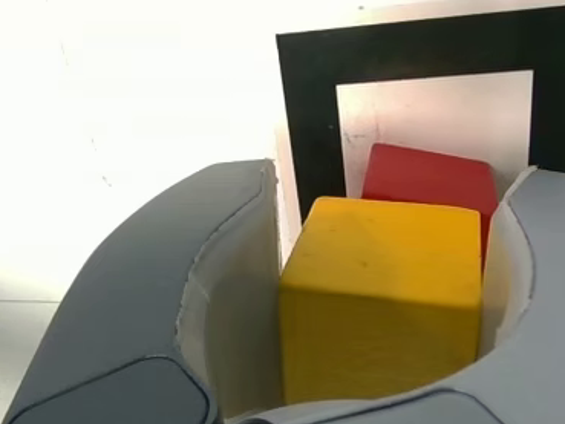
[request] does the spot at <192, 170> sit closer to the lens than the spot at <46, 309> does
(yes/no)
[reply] Yes.
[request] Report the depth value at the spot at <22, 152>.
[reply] 9 inches.
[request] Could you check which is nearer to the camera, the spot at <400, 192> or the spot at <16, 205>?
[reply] The spot at <400, 192>.
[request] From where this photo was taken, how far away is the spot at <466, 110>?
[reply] 8 inches.
